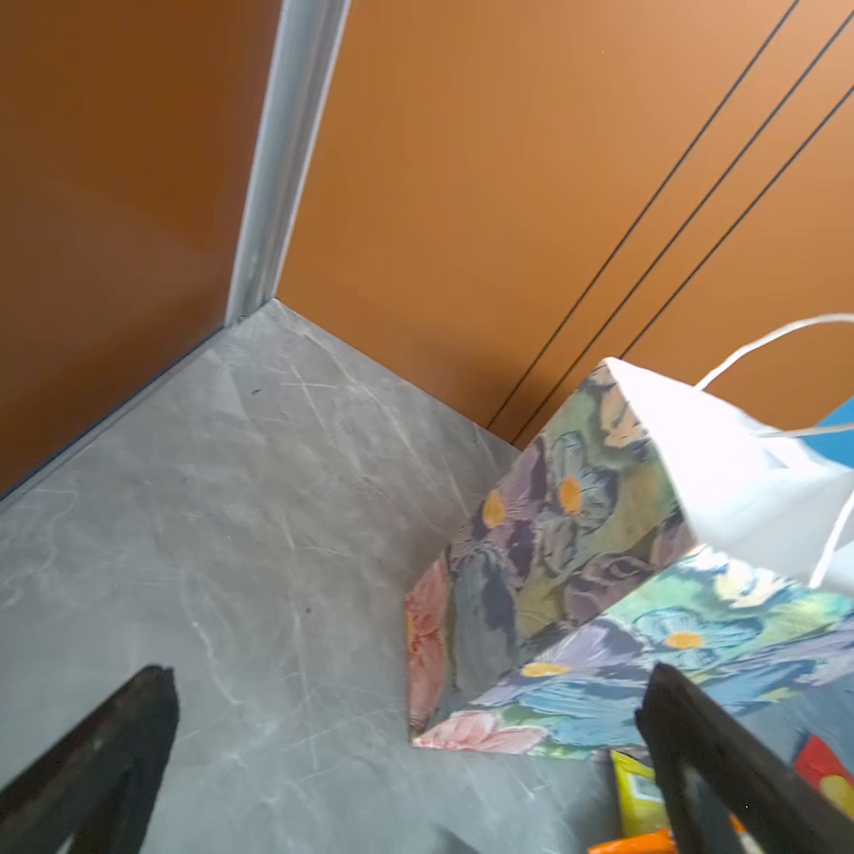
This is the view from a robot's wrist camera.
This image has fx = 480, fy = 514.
[request] how far forward must the claw go to be level with the flower-print paper bag located at (657,538)
A rough figure will do.
[reply] 9 cm
[request] how far left-right is the flower-print paper bag located at (657,538) relative to the hand
A rough figure will do.
[reply] 10 cm to the right
